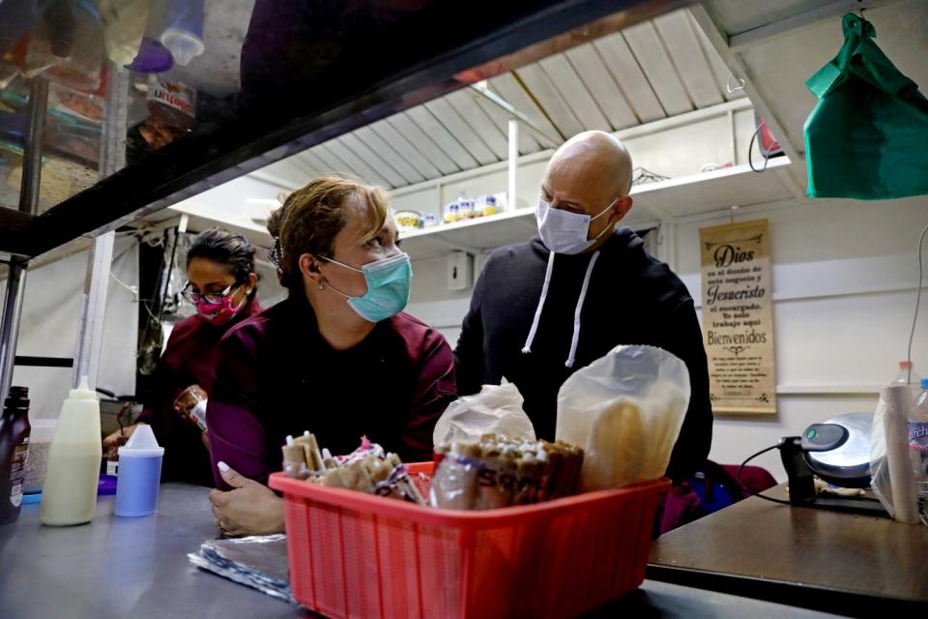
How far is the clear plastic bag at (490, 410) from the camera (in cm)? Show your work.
Endpoints: (432, 437), (534, 429)
Physical span ≈ 12.1 cm
Apparent span = √((534 − 432)² + (437 − 429)²) = 102 px
Focal length ≈ 560 px
Distance = focal length × physical span ÷ apparent span = 560 × 12.1 ÷ 102 = 66.4 cm
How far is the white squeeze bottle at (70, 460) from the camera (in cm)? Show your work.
Endpoints: (83, 376), (66, 525)
Physical span ≈ 25.5 cm
Apparent span = √((83 − 66)² + (525 − 376)²) = 150 px
Distance = focal length × physical span ÷ apparent span = 560 × 25.5 ÷ 150 = 95.2 cm
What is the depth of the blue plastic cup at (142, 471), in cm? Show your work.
Endpoints: (142, 424), (136, 517)
Physical span ≈ 17.1 cm
Apparent span = √((142 − 136)² + (517 − 424)²) = 93 px
Distance = focal length × physical span ÷ apparent span = 560 × 17.1 ÷ 93 = 103.0 cm
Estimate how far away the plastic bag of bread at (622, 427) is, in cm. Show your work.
Endpoints: (622, 345), (622, 487)
Physical span ≈ 14.9 cm
Apparent span = 487 − 345 = 142 px
Distance = focal length × physical span ÷ apparent span = 560 × 14.9 ÷ 142 = 58.8 cm
